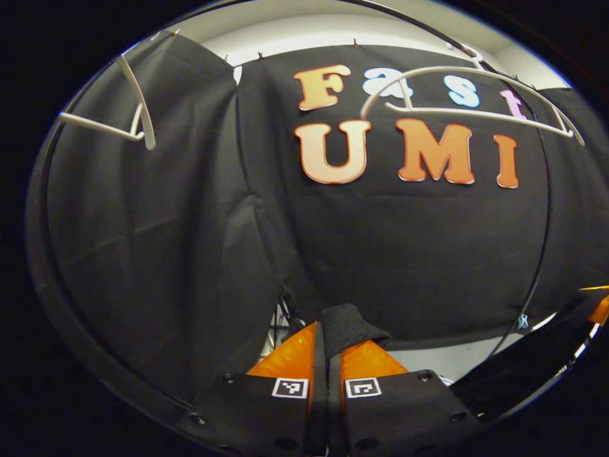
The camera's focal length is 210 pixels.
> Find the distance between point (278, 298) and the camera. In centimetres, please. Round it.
About 98 cm.
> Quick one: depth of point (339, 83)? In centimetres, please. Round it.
About 67 cm.
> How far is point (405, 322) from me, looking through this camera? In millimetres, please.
About 878 mm.
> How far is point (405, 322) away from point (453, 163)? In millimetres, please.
About 923 mm.
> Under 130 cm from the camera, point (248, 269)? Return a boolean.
True
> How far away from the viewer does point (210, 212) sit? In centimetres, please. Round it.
About 77 cm.
